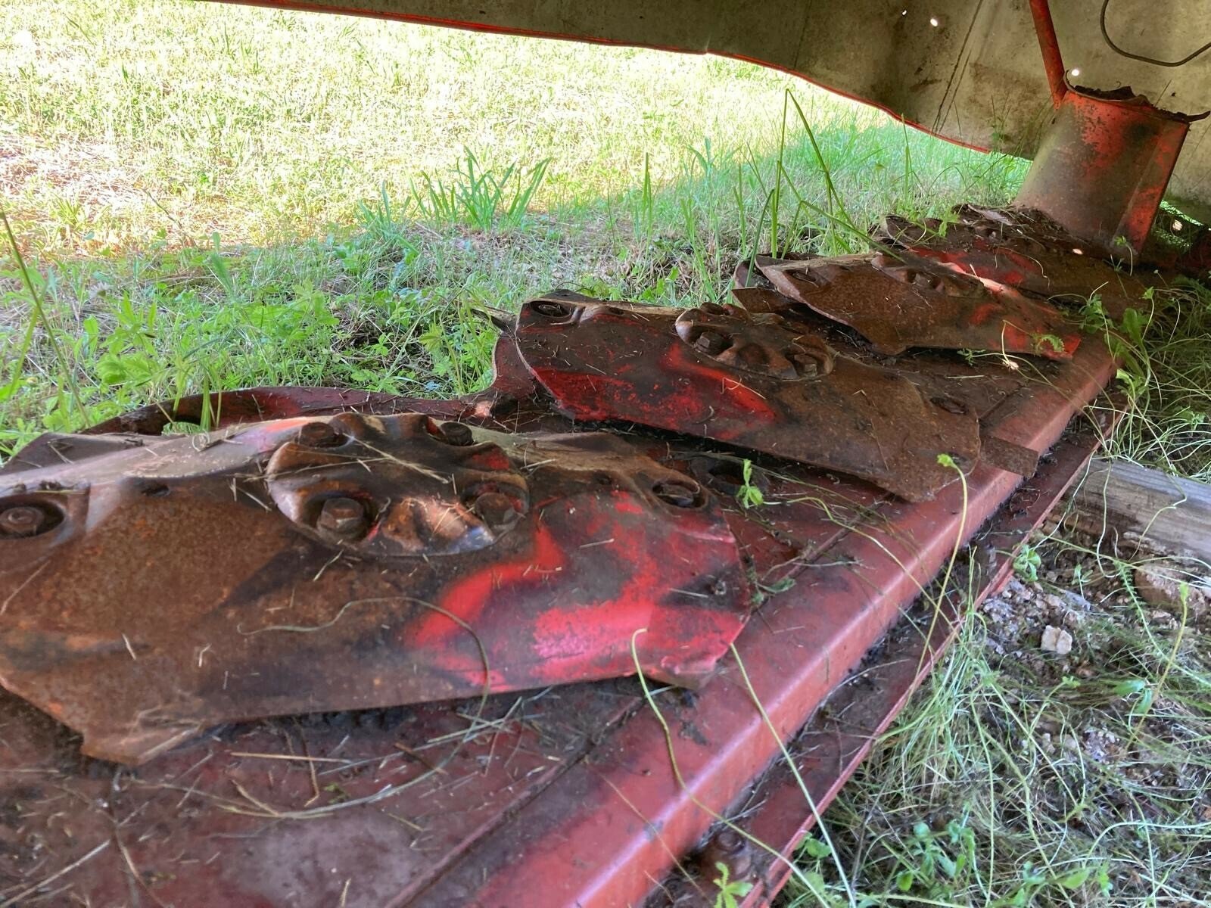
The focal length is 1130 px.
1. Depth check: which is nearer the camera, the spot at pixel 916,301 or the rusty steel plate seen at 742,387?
the rusty steel plate seen at 742,387
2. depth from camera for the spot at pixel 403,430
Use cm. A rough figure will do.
71 centimetres
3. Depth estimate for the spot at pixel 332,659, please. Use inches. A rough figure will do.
24 inches
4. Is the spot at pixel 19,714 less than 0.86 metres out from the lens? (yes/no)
yes
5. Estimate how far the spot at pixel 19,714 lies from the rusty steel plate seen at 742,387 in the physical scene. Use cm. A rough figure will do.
53 centimetres
